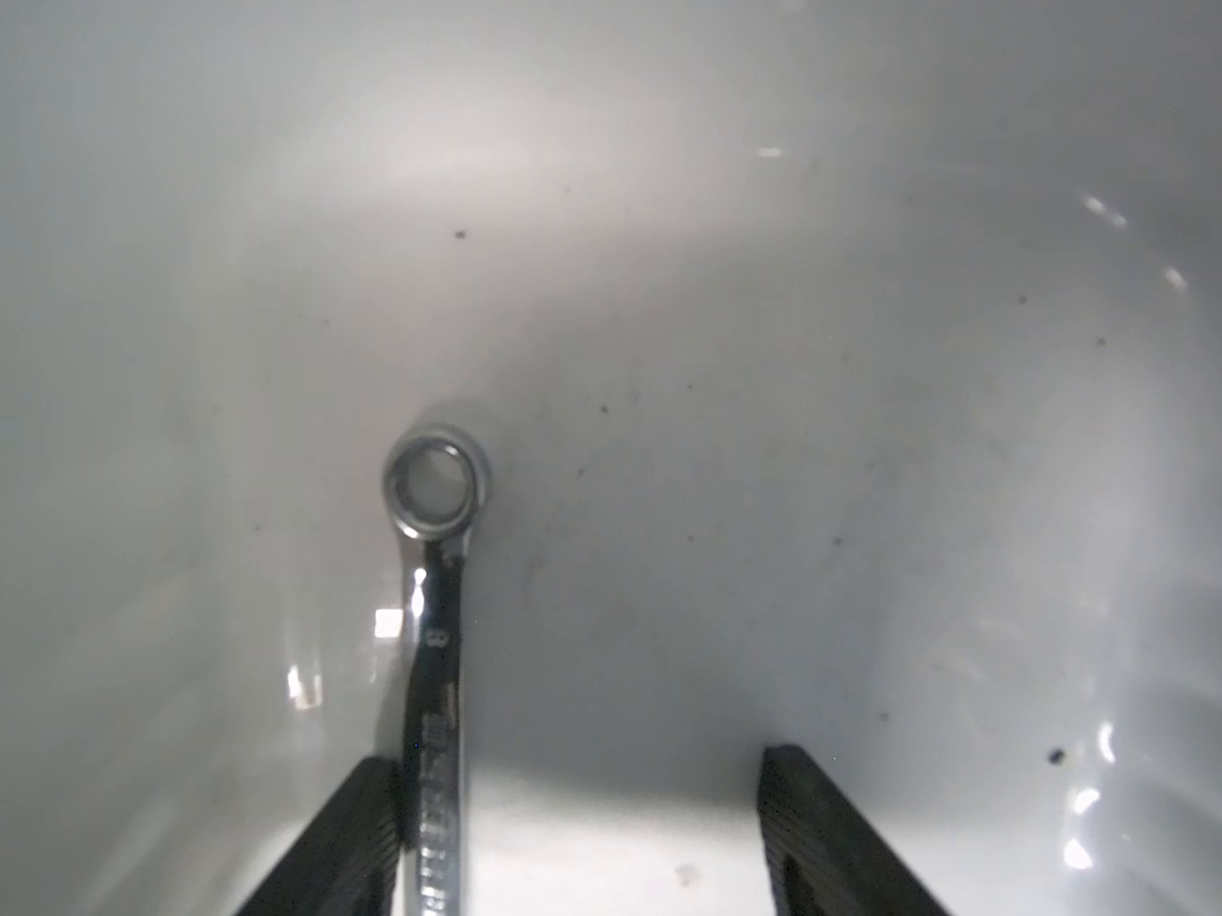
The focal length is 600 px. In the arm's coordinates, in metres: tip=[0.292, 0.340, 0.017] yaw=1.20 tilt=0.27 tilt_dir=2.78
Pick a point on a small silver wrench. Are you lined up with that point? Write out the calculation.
Small silver wrench: pixel (433, 665)
Where the gripper would land: (568, 766)
Error right in the picture ≈ -0.020 m
Error up in the picture ≈ 0.018 m
Picture right, in the arm's axes = (cos(yaw), sin(yaw)) = (cos(1.20), sin(1.20)) = (0.362, 0.932)
Picture up, in the arm's axes = (-sin(yaw), cos(yaw)) = (-0.932, 0.362)
Move = error right · picture right + error up · picture up = -0.020 · (0.362, 0.932) + 0.018 · (-0.932, 0.362) = (-0.024, -0.012) m
Goal = tip + move = (0.292, 0.340) + (-0.024, -0.012) = (0.268, 0.328) m
Distance to move = √((-0.024)² + (-0.012)²) = 0.027 m
Lined up (within 0.02 m)? 0.027 ≥ 0.02, so no
